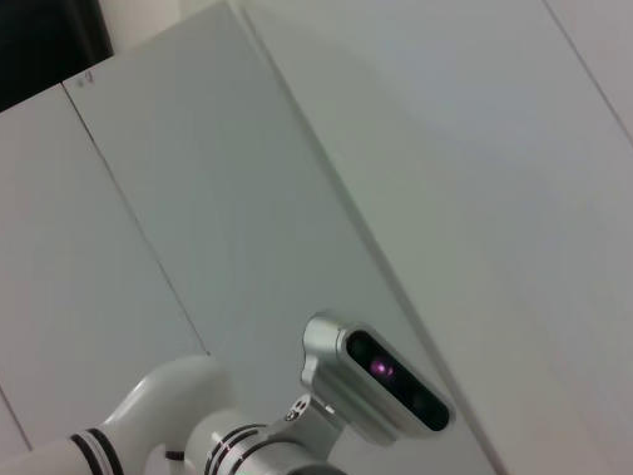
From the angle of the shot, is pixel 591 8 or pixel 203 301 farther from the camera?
pixel 203 301

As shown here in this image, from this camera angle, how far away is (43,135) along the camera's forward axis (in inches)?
54.64

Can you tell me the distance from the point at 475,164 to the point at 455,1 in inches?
7.56

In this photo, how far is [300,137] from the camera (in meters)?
1.391

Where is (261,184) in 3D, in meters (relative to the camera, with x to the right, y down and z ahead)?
(-0.101, -0.096, 1.383)

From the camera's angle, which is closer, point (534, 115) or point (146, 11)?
point (534, 115)

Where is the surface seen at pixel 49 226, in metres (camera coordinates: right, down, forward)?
(-0.486, -0.020, 1.383)

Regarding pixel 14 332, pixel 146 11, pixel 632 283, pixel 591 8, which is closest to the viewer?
pixel 591 8

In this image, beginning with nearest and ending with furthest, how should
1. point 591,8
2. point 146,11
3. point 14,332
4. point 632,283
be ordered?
point 591,8
point 632,283
point 14,332
point 146,11

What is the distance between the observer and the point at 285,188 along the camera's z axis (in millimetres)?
1382

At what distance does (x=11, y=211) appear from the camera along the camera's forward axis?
1.384 meters

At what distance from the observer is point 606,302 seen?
756 mm

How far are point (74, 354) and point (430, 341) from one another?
63.8 centimetres

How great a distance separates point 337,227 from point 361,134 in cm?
27.9

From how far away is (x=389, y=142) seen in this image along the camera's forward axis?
3.449ft

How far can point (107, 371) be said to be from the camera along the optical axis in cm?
136.3

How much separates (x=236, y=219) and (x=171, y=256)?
13.6 cm

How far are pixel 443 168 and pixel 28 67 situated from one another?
2.503m

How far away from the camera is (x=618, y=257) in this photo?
0.701 meters

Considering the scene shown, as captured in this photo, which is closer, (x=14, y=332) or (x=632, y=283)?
(x=632, y=283)

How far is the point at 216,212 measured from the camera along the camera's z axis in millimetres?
1383

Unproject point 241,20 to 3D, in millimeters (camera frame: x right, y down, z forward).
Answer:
(-138, -397, 1408)

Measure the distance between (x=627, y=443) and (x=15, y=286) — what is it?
1042mm
